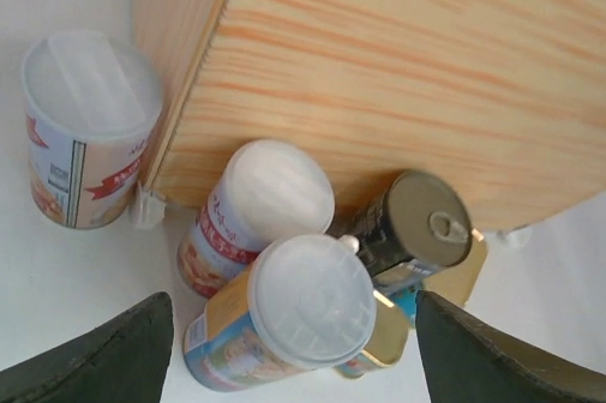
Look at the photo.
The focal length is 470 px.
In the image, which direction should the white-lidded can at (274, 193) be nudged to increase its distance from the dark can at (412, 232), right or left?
left
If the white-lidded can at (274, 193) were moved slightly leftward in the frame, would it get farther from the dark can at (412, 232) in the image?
yes
